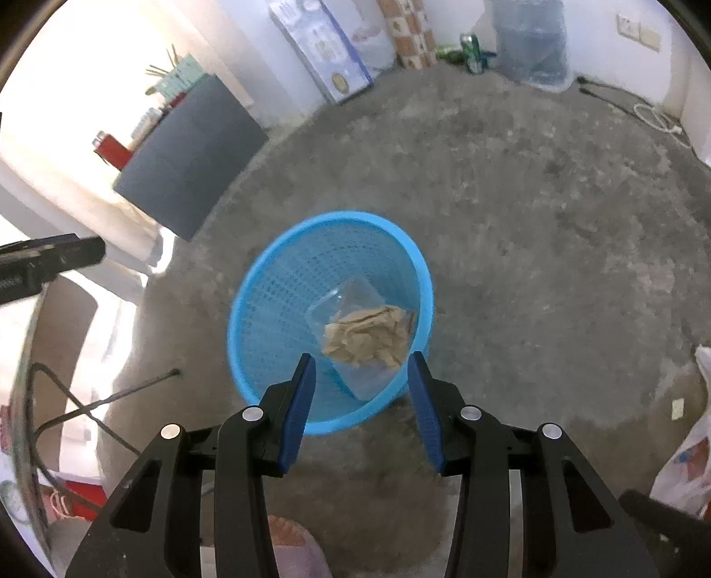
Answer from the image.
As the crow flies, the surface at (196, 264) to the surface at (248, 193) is 0.29 m.
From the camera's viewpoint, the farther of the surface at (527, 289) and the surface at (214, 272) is the surface at (214, 272).
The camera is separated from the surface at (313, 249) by 0.37 m.
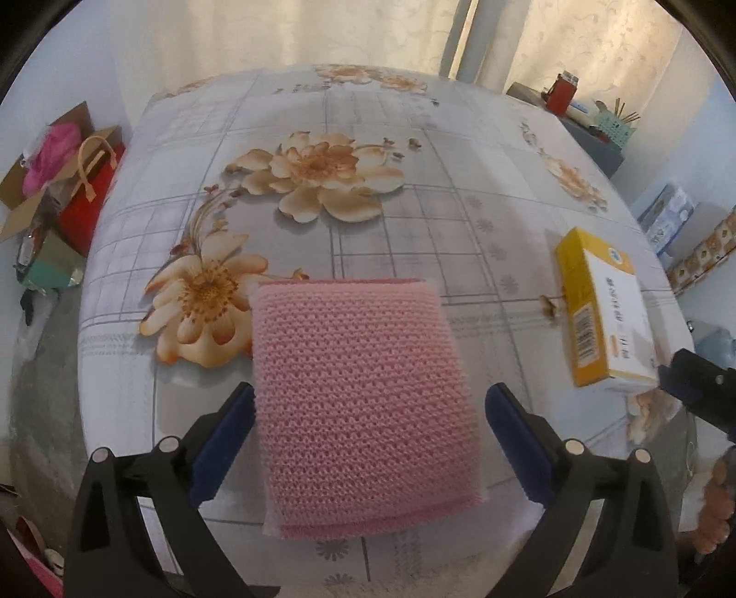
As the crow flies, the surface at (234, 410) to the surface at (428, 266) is 0.12 m.
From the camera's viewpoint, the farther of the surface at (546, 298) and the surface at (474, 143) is the surface at (474, 143).
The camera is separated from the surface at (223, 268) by 0.14 m.
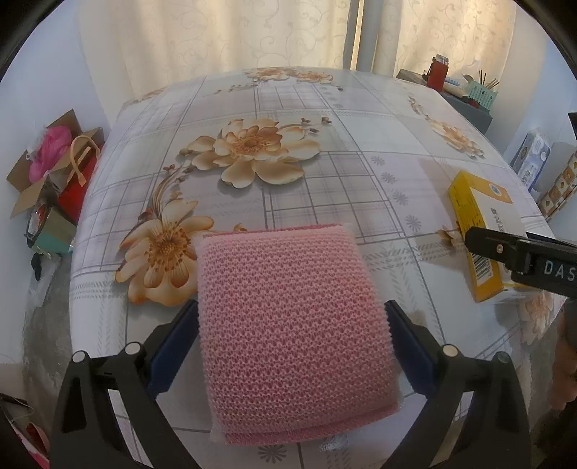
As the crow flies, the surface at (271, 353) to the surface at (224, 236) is 0.06 m.
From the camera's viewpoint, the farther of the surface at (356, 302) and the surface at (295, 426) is the surface at (356, 302).
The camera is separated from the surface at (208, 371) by 0.07 m.
